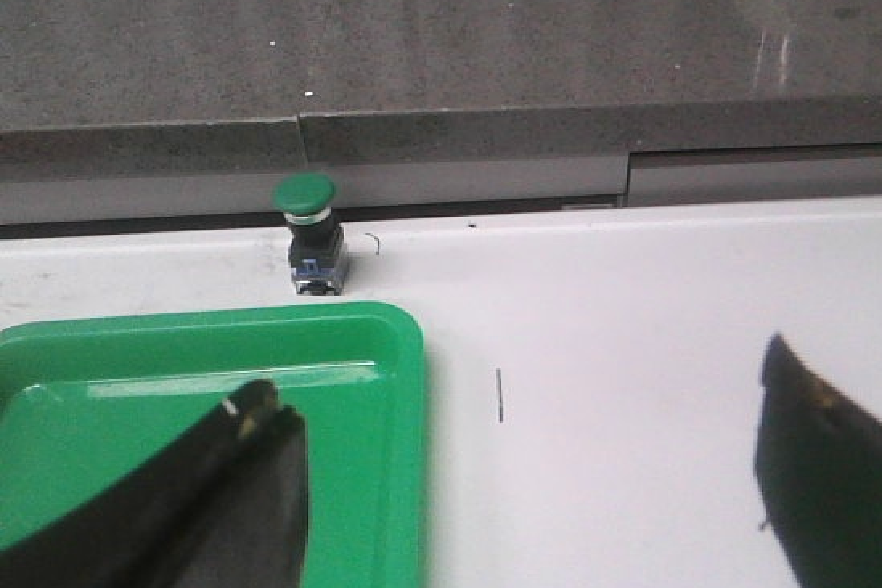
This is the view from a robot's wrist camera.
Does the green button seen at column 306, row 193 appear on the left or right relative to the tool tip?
left
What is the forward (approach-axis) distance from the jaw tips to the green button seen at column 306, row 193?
36.7 cm
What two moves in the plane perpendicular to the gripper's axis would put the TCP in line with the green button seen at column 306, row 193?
left 13.2 cm, down 9.0 cm
